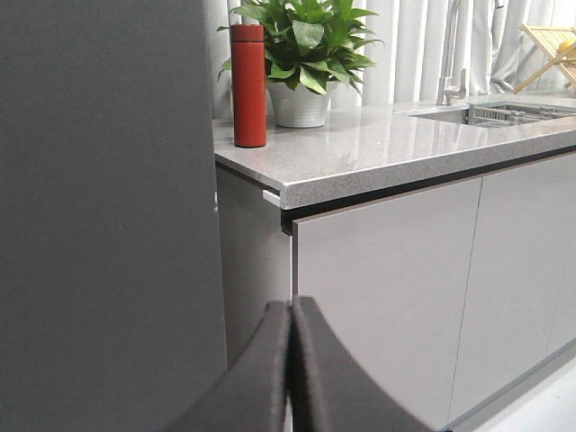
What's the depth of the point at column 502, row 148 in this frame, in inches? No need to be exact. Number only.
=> 37
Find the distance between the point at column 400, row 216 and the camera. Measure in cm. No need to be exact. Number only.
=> 86
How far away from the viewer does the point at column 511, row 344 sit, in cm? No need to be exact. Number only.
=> 129
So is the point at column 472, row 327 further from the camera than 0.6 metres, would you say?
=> yes
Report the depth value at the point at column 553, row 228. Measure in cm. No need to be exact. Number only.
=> 124
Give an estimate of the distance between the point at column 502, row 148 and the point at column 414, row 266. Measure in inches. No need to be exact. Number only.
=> 12
